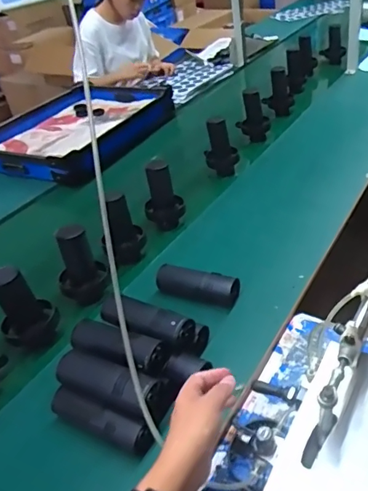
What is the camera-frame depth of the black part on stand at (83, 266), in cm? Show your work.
Edges: (79, 224), (86, 305)
Real size across the line of sight ≈ 16.0 cm
Apparent size = √((86 − 79)² + (305 − 224)²) = 81 px
Focal length ≈ 450 px
Distance = focal length × real size ÷ apparent size = 450 × 16.0 ÷ 81 = 88.9 cm
